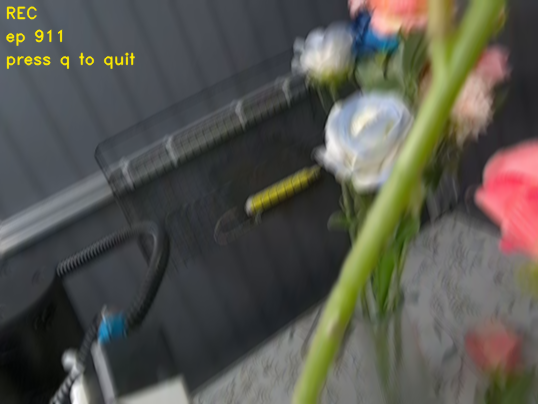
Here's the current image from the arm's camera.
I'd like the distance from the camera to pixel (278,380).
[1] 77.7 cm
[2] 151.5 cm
[1]
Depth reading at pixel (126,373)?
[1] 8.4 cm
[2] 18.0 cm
[2]
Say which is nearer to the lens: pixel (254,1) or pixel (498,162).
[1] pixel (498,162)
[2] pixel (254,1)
[1]
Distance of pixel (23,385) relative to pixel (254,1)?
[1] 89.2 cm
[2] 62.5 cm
[2]
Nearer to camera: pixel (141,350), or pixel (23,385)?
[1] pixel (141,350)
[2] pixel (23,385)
[1]
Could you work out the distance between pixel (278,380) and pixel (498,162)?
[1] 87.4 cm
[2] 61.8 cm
[2]
